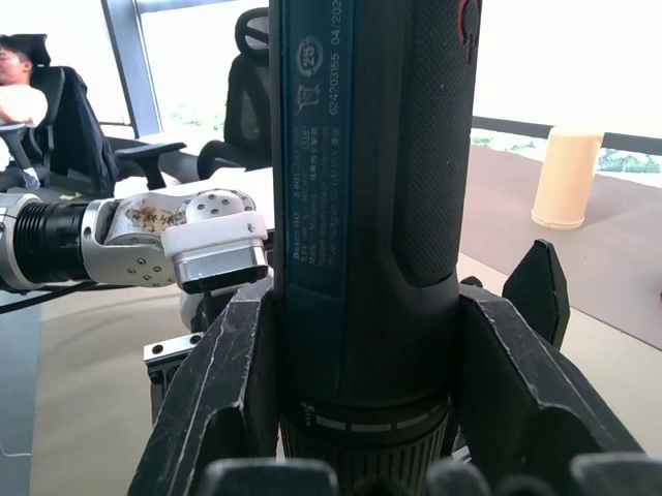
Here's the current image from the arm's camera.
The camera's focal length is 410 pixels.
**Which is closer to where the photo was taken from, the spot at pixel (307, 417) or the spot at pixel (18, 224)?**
spot at pixel (307, 417)

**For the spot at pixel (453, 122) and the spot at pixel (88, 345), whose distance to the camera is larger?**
spot at pixel (88, 345)

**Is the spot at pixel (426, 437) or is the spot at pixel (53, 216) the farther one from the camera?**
spot at pixel (53, 216)

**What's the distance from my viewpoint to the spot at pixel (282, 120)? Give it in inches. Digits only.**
2.6

